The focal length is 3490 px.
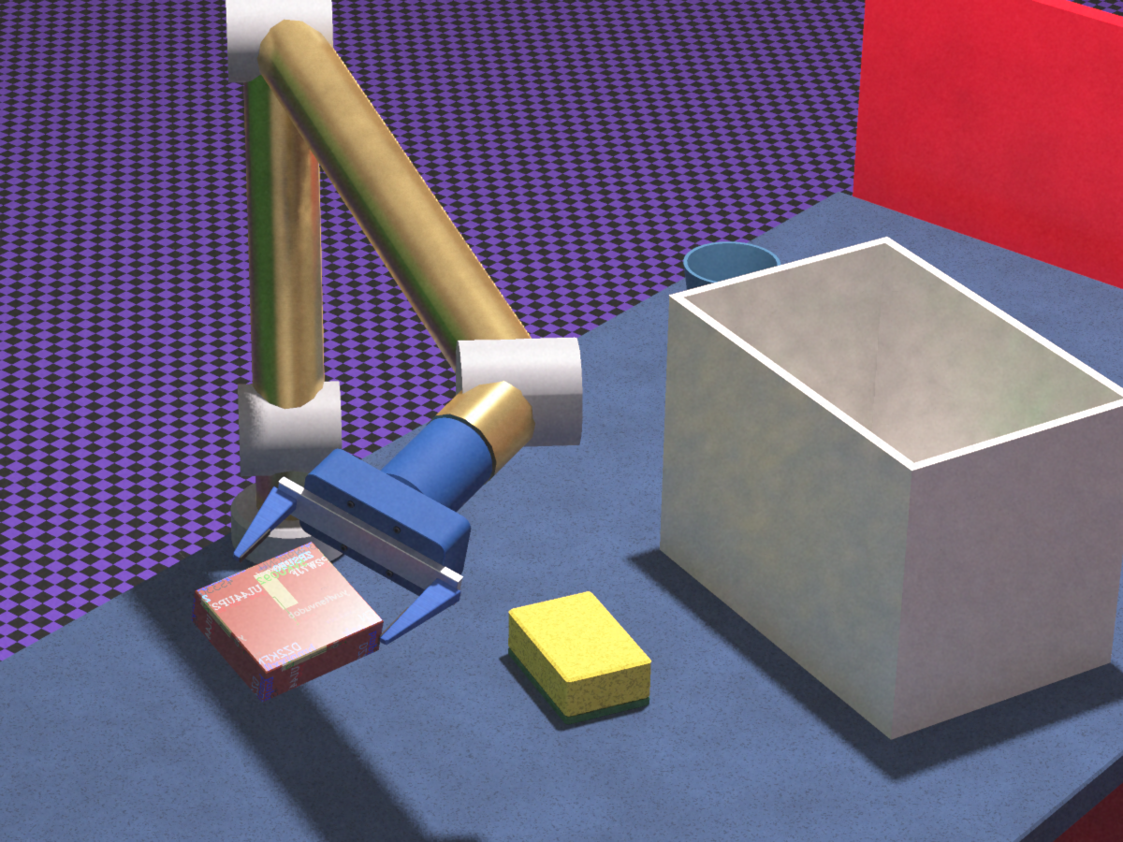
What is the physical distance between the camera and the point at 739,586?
2600 mm

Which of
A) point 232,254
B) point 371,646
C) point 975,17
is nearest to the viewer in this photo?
point 371,646

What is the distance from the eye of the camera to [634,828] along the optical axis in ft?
7.78

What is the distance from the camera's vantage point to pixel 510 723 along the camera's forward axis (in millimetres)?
2479

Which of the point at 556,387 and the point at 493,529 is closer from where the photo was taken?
the point at 556,387

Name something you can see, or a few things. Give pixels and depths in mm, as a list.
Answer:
- sponge (578, 658): 2484 mm

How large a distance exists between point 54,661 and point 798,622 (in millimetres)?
542

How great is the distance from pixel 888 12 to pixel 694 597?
2.592 feet

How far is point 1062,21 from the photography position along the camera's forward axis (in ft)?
10.12

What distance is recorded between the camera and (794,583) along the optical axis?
2.53 meters

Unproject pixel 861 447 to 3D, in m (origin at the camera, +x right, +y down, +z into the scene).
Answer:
(0.207, 0.018, 2.410)

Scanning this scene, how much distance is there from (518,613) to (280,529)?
21.8 cm

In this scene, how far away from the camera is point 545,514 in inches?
107.70

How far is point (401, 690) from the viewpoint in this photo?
8.245 feet

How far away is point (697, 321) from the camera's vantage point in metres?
2.56

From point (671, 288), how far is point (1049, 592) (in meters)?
0.68

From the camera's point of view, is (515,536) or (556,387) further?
(515,536)

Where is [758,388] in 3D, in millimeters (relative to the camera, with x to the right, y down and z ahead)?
(142, -23, 2509)
